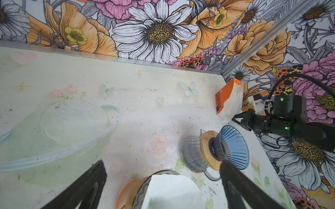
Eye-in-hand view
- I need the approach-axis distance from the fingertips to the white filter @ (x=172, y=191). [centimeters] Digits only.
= 4.4
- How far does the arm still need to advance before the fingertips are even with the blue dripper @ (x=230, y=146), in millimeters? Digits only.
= 177
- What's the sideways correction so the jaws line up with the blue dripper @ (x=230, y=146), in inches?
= 7.5 to the right
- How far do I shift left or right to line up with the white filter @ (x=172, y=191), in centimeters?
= 1.6 to the right
